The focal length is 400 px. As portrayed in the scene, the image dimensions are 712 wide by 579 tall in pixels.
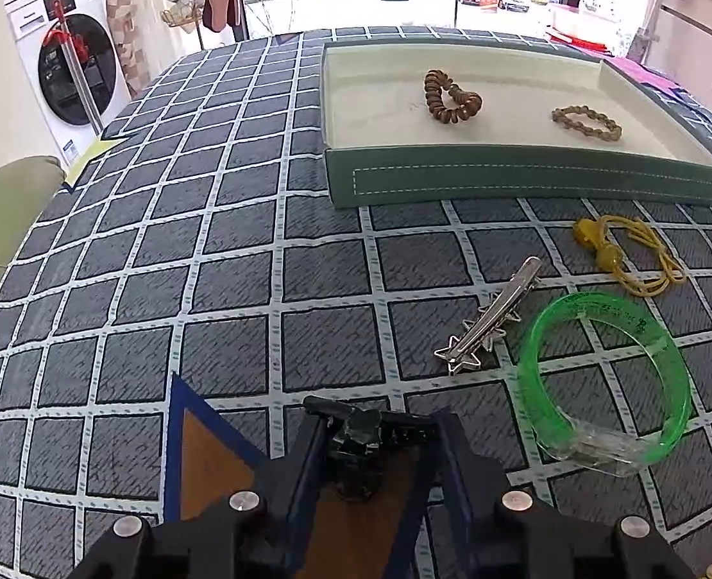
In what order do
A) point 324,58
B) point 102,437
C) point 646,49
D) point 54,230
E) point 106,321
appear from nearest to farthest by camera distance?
point 102,437 → point 106,321 → point 54,230 → point 324,58 → point 646,49

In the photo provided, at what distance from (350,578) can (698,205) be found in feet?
1.006

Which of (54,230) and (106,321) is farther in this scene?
(54,230)

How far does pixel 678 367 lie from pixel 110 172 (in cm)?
37.8

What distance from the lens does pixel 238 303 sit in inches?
6.53

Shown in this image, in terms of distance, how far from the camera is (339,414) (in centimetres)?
11.3

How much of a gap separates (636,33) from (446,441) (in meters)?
2.368

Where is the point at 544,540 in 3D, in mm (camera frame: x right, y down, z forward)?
(35, 46, 56)

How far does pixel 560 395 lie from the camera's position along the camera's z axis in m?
0.128

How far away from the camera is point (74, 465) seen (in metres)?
0.120

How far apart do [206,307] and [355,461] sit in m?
0.098

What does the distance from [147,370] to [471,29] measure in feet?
1.855

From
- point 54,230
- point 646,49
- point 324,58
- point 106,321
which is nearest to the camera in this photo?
point 106,321

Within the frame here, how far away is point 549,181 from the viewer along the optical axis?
0.190 meters

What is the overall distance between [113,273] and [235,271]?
7.7 cm

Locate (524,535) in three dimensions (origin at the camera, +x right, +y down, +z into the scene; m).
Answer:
(0.032, 0.047, 0.060)

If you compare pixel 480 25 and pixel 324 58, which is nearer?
pixel 324 58

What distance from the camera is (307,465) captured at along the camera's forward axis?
0.286 feet

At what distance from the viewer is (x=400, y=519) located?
0.348 ft

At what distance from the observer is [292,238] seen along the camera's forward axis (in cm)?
18.8

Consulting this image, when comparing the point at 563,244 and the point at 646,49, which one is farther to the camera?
the point at 646,49

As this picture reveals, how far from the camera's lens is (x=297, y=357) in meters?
0.146

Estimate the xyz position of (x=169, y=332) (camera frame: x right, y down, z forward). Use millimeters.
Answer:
(-81, 17, 158)
